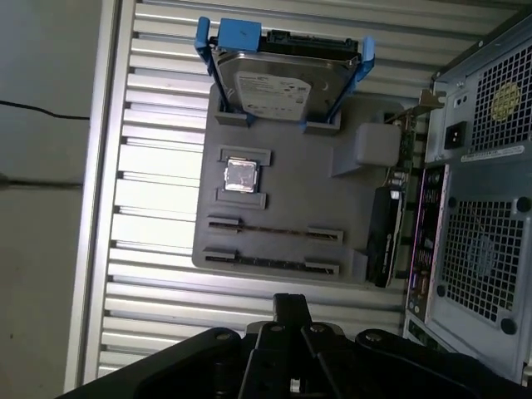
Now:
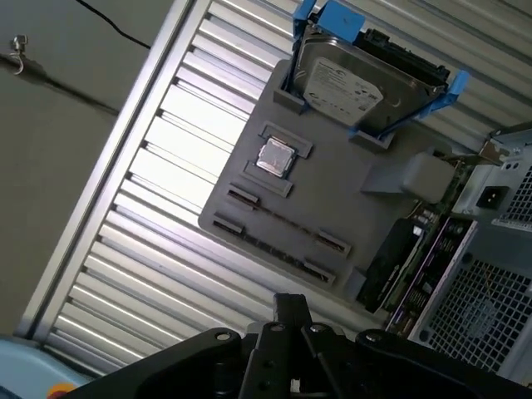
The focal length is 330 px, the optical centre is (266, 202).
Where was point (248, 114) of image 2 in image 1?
[202, 144]
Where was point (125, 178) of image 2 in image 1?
[110, 247]
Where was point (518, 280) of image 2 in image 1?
[501, 207]
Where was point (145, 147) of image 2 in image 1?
[119, 211]
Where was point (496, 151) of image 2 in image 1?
[434, 96]
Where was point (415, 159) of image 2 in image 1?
[359, 132]
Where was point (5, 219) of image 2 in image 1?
[25, 324]
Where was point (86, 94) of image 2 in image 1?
[58, 178]
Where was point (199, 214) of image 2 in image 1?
[191, 255]
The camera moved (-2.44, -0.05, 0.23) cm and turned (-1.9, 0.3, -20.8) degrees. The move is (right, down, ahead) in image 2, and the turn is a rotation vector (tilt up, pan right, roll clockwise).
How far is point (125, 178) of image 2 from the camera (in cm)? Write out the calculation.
Match in image 1: (110, 247)
Lens distortion: small
Without the rotation = (110, 247) rotated by (1.9, -0.3, 20.8) degrees = (104, 178)
Parallax in x = 104 - 125 = -21 px
Pixels from centre = 104 - 266 = -162 px
Depth = (focal length * move right - pixels from centre * move ahead) / parallax = (330 * (-2.44) - (-162) * 0.23) / (-21) = (-805.2 - (-37.26)) / (-21) = -767.94 / (-21) = 36.6 cm
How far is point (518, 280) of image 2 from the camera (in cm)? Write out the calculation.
Match in image 1: (501, 207)
Lens distortion: small
Without the rotation = (501, 207) rotated by (1.9, -0.3, 20.8) degrees = (482, 278)
Parallax in x = 482 - 518 = -36 px
Pixels from centre = 482 - 266 = 216 px
Depth = (focal length * move right - pixels from centre * move ahead) / parallax = (330 * (-2.44) - 216 * 0.23) / (-36) = (-805.2 - 49.68) / (-36) = -854.88 / (-36) = 23.7 cm
